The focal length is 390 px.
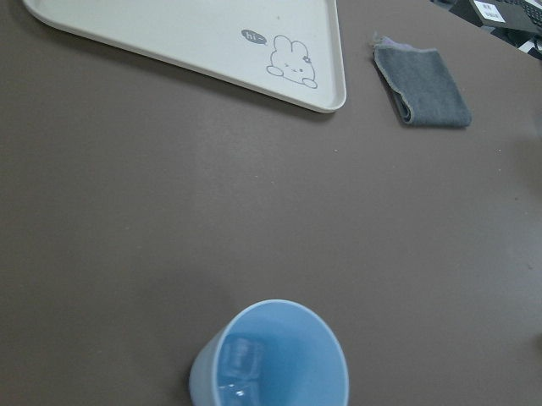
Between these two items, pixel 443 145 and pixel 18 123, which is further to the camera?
pixel 443 145

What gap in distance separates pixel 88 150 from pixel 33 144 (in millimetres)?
35

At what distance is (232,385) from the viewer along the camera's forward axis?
0.259 m

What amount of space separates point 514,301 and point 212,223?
1.121 ft

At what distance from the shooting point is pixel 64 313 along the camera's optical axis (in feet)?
0.783

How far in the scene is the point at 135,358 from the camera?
0.245 m

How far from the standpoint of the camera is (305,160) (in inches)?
14.77

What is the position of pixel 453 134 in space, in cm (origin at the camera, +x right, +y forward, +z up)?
(23.3, 50.4, 9.0)

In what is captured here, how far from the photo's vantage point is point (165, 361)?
252mm

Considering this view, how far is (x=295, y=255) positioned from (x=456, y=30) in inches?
20.70

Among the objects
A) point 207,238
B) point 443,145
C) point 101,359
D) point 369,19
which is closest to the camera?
point 101,359

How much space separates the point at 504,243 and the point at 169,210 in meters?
0.385

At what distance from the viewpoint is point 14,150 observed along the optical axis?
10.43 inches

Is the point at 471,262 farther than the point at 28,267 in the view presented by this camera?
Yes

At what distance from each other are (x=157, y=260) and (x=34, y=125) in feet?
0.424

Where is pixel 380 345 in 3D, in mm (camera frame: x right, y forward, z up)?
(91, 327, -117)

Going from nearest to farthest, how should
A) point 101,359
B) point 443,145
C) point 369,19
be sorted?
point 101,359 < point 443,145 < point 369,19

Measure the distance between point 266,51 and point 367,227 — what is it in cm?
20.9

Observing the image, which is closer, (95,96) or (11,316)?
(11,316)

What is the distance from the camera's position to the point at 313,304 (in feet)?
1.036

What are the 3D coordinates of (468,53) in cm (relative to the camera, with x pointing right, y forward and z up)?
(31.0, 61.8, 23.9)

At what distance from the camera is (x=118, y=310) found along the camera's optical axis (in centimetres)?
25.3

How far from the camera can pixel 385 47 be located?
0.496m
